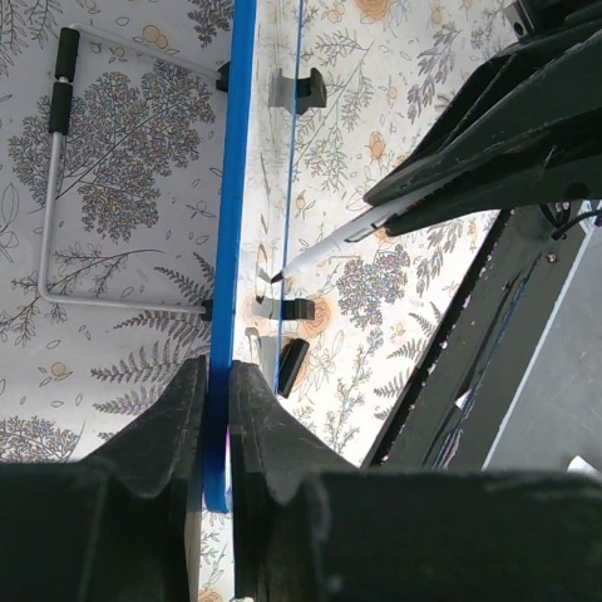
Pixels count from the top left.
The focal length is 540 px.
need to line the fingers up with the marker at (379, 213), which way, left or right?
Options: right | left
right
Give me the depth of the marker at (379, 213).
Options: 6.1 centimetres | 23.5 centimetres | 3.1 centimetres | 11.9 centimetres
23.5 centimetres
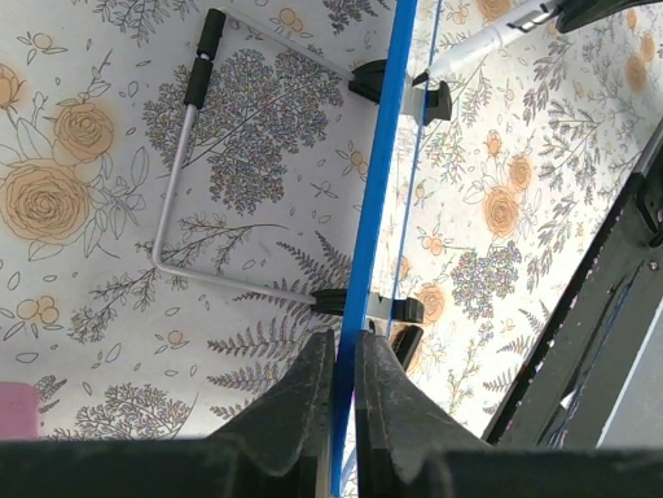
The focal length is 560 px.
need to line the fingers up with the marker at (538, 11), which way, left or right?
Options: right | left
right
Give me the depth of the marker at (538, 11).
Options: 20.0 centimetres | 37.7 centimetres
20.0 centimetres
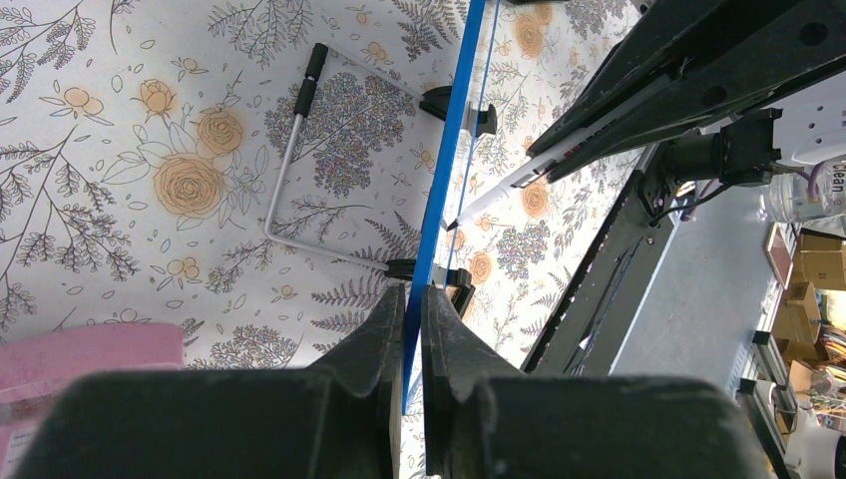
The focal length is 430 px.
need to line the fingers up with the thin metal rod at (271, 235), which way, left or right?
Options: left | right
left
Give me the depth of the thin metal rod at (271, 235).
Options: 63.9 centimetres | 29.7 centimetres | 137.5 centimetres | 295.7 centimetres
29.7 centimetres
